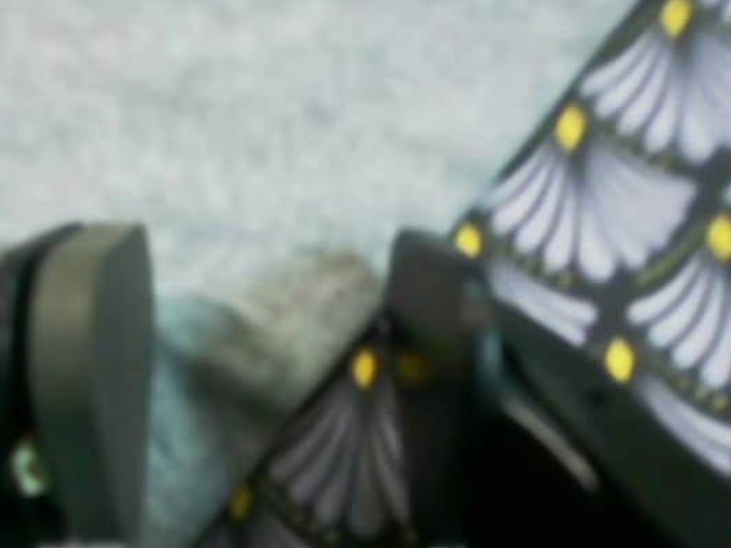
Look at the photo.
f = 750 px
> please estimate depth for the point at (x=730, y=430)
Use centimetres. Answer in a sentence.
That's 11.4 cm.
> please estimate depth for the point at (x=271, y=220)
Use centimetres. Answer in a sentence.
The depth is 12.0 cm.
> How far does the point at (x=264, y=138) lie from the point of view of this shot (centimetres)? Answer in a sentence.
I'd estimate 12.4 cm.
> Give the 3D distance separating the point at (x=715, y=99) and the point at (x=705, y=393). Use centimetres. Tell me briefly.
About 4.7 cm.
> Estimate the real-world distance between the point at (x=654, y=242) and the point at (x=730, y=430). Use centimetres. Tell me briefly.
About 3.0 cm.
